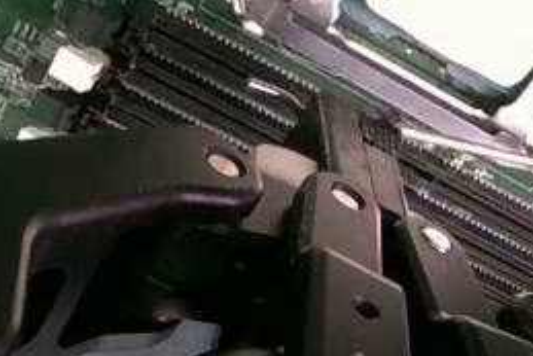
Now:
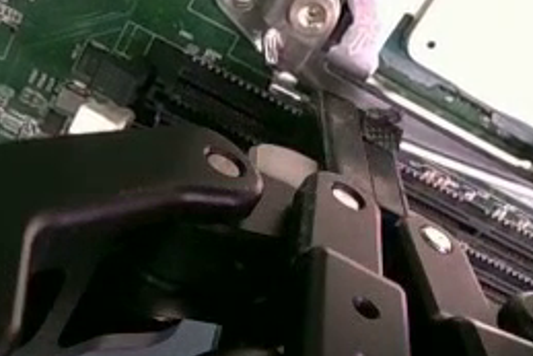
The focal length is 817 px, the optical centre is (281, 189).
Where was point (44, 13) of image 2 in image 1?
out of view
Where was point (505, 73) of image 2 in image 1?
[456, 23]
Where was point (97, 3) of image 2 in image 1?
out of view
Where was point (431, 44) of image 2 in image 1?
out of view
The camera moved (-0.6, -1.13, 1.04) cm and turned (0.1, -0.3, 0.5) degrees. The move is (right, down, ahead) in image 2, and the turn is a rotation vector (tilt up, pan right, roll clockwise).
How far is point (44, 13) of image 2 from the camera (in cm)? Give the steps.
In image 1: out of view, so can't triangulate
Depth ≈ 15.2 cm
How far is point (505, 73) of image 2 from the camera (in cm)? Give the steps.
In image 1: (456, 23)
Lens distortion: small
Without the rotation = (456, 23) rotated by (-0.1, 0.3, -0.5) degrees = (459, 23)
Disparity in y = 23 - 73 = -50 px
Pixels from centre = 23 - 189 = -166 px
Depth = (focal length * move down - pixels from centre * move ahead) / disparity = (817 * (-1.13) - (-166) * 1.04) / (-50) = (-923.21 - (-172.64)) / (-50) = -750.57 / (-50) = 15.0 cm
